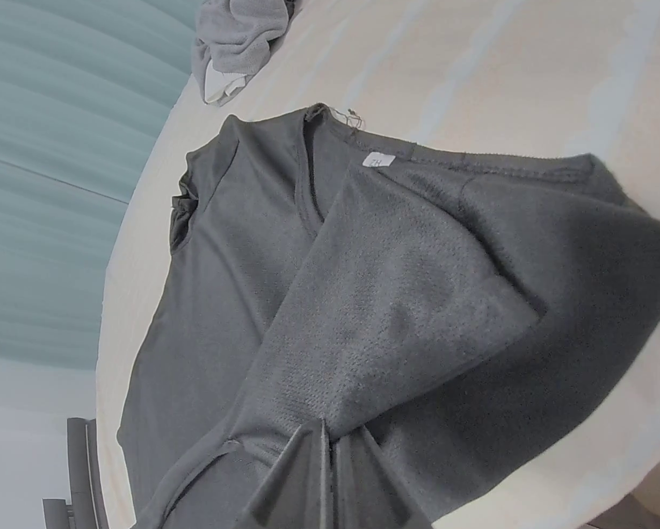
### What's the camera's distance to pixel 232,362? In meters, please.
0.184 meters.

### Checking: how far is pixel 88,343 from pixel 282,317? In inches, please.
101.1 inches.

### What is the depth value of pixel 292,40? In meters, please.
0.289 meters.

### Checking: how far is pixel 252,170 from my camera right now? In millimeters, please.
232 millimeters.

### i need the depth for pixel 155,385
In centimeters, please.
29.1 centimeters.

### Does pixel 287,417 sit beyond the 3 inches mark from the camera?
Yes.

